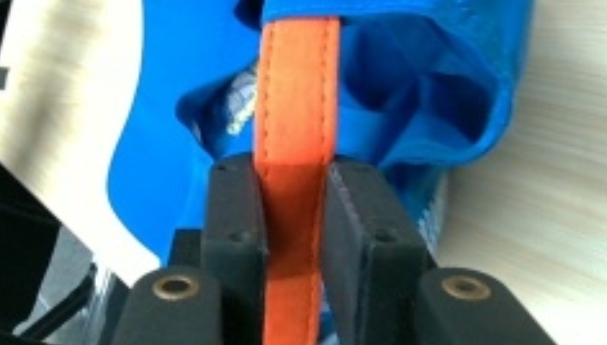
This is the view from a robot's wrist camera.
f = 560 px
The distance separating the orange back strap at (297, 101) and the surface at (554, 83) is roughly 9.7 cm.
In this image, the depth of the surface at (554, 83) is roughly 17.5 cm.
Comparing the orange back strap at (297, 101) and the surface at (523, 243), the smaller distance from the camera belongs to the orange back strap at (297, 101).
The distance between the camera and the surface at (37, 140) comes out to 41.3 cm.
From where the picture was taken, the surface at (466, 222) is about 18.8 cm away.
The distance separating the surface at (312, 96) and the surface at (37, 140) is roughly 36.2 cm.
